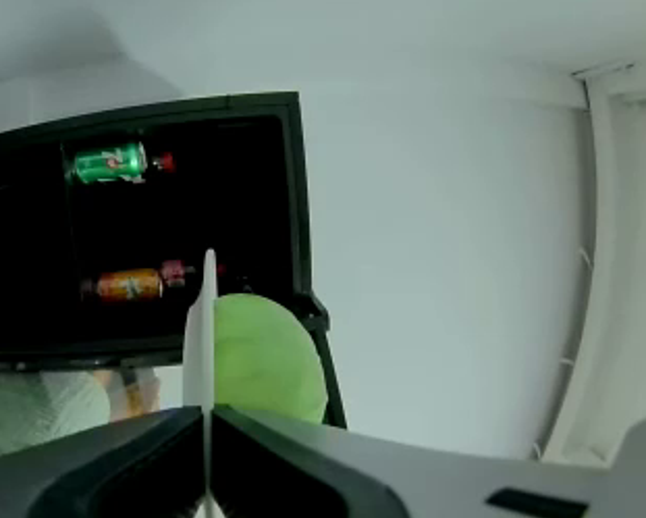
Input: When you look at this picture and think about how far things are from the camera, which would you say is nearer, point [416, 269] or the orange-labelled bottle near [127, 281]?
Output: the orange-labelled bottle near [127, 281]
Input: what depth is the spot near [271, 360] at
A rough figure will do.
Output: 13 centimeters
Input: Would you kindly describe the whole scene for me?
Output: A dark gripper reaches in from the bottom of the view, with a thin white object at its jaws and a rounded light green object just beside it. Behind them is a black container with some colourful drink containers inside. The surroundings are mostly plain and white.
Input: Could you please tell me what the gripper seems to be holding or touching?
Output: A thin white object, seen edge-on
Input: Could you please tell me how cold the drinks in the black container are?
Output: I'm sorry, but the photo can't show the temperature of the drinks.
Input: How far is the green can near [111, 159] from where the picture was taken? A rough figure will do.
Output: 41 centimeters
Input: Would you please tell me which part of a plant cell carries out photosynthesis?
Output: The chloroplast
